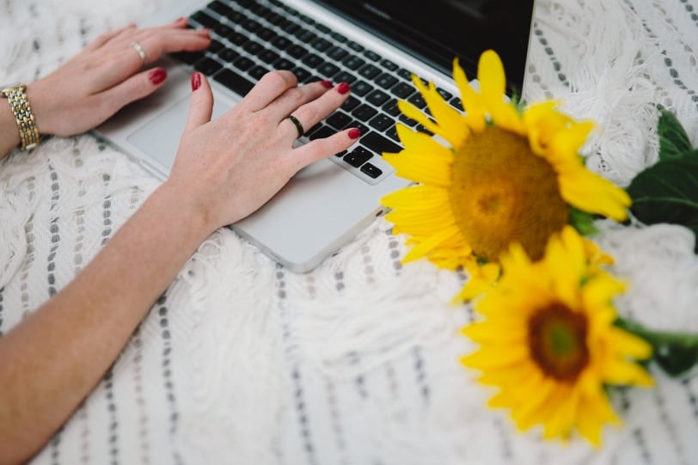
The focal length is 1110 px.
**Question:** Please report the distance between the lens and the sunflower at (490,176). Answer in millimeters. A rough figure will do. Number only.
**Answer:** 802

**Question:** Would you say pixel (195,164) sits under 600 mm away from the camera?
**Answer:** No

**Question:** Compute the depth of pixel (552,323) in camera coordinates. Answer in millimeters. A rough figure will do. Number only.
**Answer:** 766

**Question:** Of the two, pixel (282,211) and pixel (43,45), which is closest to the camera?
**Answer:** pixel (282,211)

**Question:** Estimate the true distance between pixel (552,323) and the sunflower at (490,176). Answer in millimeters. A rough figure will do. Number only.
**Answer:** 116

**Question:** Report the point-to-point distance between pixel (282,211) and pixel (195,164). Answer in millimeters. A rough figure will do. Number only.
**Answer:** 85

